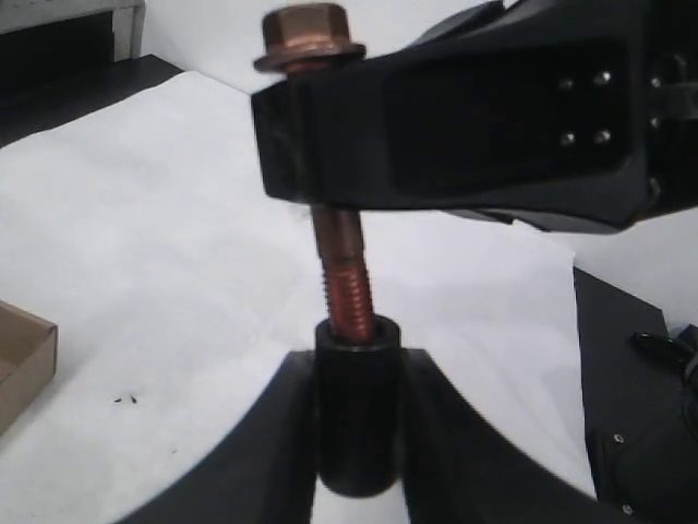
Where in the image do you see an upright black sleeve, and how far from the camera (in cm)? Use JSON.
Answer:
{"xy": [354, 427], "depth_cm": 10.3}

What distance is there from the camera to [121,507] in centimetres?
32.6

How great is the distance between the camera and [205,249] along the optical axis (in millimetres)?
492

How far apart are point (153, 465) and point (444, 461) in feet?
1.092

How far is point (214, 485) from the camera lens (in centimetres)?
6.9

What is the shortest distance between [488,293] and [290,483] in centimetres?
48.9

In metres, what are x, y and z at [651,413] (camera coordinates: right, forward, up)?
(0.266, 0.479, -0.154)

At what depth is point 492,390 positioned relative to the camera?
1.494ft

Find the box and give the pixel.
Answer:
(22, 361)

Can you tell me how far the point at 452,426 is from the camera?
0.083 m

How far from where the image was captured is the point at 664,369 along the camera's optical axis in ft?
1.745

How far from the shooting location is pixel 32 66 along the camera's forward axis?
0.568m

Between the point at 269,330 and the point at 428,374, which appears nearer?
the point at 428,374

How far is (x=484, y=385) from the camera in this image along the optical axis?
0.457 metres

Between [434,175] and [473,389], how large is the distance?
40.0cm

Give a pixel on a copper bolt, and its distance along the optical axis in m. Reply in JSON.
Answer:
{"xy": [340, 274], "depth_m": 0.100}

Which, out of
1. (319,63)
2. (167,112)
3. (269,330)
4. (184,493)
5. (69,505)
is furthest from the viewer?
(167,112)

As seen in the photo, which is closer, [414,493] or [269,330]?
[414,493]

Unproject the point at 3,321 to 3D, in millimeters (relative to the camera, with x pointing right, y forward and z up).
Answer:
(-211, 331, -50)

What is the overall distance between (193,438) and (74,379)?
9.3 centimetres
